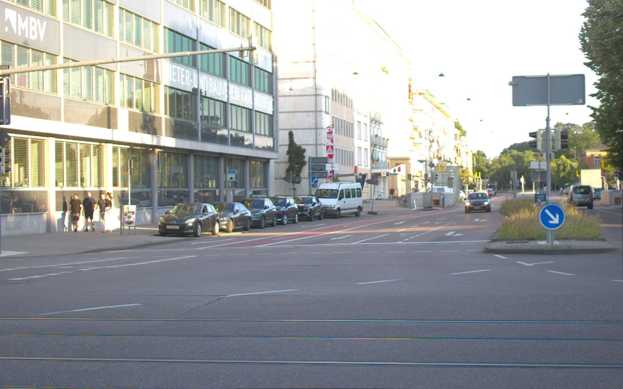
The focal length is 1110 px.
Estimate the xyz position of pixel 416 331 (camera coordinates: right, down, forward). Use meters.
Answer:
(1.12, 1.46, 11.60)

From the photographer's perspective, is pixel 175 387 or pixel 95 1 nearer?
pixel 175 387

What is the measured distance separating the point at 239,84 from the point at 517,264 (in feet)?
177

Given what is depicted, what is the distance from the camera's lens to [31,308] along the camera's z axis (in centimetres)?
1429

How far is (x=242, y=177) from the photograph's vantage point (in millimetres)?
75057

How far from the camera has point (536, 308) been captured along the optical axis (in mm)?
13659

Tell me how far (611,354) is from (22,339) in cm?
581

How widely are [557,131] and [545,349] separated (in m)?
21.4

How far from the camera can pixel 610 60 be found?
2926 inches

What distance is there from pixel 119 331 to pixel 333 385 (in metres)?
4.11

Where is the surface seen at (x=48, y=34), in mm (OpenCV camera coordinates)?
(-10909, -6479, 46480)

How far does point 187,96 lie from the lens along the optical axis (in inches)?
2545

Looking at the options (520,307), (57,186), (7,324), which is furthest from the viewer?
(57,186)

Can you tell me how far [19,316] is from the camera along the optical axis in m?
13.6

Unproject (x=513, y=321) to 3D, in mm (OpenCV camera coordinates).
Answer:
(2274, 1450, 12410)

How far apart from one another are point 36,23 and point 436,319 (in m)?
35.9

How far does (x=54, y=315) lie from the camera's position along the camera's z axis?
1358 centimetres

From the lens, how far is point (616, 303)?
13.9m

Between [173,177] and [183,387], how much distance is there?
183 ft

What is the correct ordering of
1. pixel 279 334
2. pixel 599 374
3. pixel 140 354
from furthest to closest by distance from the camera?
pixel 279 334, pixel 140 354, pixel 599 374

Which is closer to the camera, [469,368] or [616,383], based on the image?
[616,383]

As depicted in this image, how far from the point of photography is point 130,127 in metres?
55.4

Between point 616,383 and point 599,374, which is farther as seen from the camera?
point 599,374
